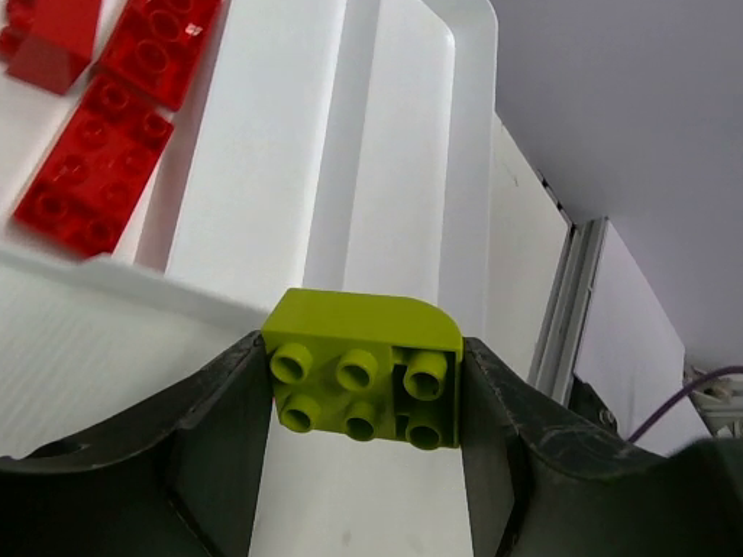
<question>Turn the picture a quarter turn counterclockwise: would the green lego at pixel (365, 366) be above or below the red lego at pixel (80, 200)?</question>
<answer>above</answer>
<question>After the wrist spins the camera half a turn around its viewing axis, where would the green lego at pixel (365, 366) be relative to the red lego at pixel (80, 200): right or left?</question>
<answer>left</answer>
